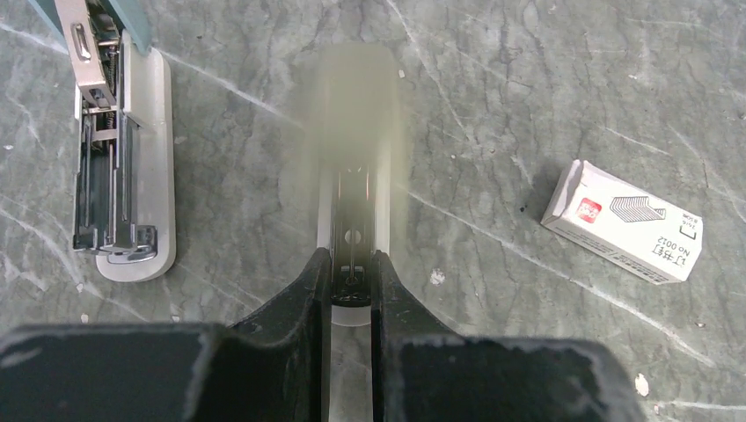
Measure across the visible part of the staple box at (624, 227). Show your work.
Actual size ≈ 3.1 cm
Opposite edges: (608, 260), (642, 191)
Size in the image = √((642 − 608)² + (260 − 191)²) = 77 px
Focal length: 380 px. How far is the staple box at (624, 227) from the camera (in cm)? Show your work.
Depth = focal length × actual size / size in the image = 380 × 3.1 / 77 = 15.3 cm
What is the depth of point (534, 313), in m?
0.16
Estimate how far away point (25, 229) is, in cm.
16.1
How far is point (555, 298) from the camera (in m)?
0.16
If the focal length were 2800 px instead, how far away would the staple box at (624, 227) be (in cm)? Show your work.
Depth = focal length × actual size / size in the image = 2800 × 3.1 / 77 = 112.7 cm
